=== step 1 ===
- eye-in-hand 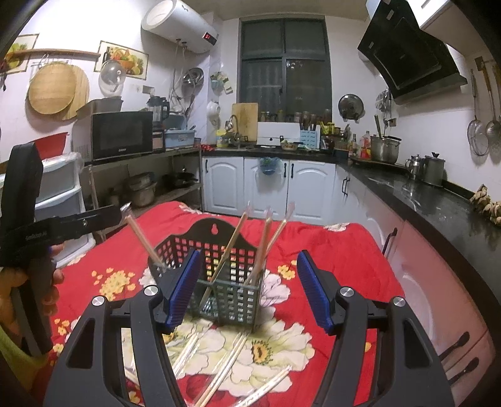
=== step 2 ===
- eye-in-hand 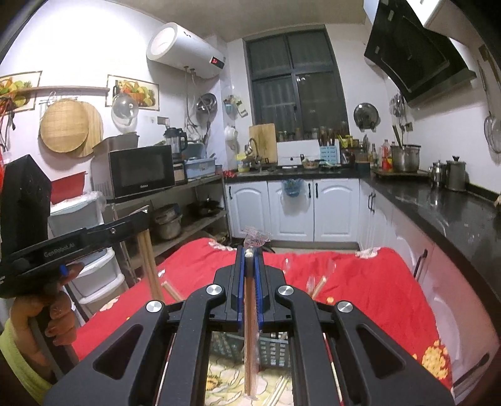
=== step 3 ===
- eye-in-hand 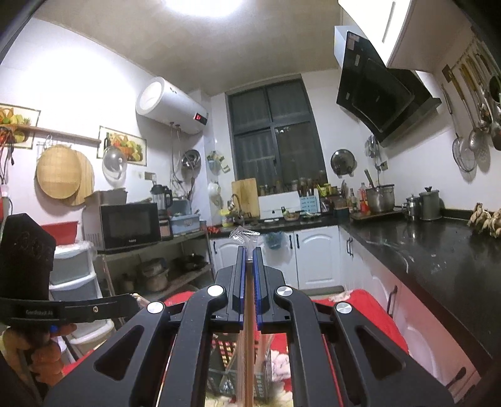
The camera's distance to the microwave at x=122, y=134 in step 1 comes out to 85.2 cm.
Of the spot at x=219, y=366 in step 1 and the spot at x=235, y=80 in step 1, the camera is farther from the spot at x=235, y=80 in step 1.
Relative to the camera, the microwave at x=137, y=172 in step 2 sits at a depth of 93.2 cm.
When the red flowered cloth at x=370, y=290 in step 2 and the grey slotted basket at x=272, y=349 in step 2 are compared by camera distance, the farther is the red flowered cloth.
